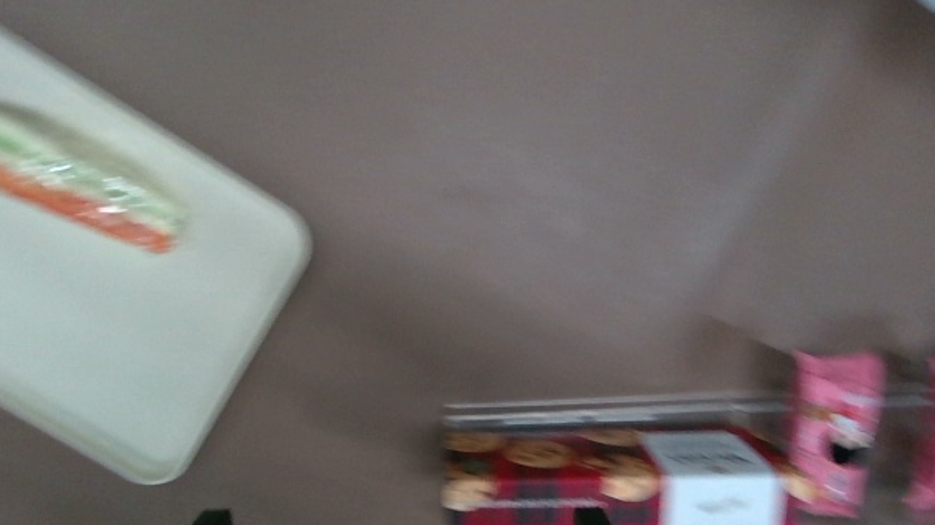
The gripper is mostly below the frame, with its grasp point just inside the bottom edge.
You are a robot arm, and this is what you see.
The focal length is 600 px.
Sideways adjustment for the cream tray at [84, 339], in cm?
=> 29.4 centimeters to the left or so.
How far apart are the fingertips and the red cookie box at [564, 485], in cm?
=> 25.6 centimeters, roughly.
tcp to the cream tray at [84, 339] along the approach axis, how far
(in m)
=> 0.339 meters along the approach axis.
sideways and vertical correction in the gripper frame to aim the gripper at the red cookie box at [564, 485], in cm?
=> It's 8.5 centimeters to the right and 9.0 centimeters down in the gripper's frame.
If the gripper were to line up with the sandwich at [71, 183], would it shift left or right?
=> The answer is left.
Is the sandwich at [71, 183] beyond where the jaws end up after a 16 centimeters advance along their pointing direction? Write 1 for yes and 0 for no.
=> 1
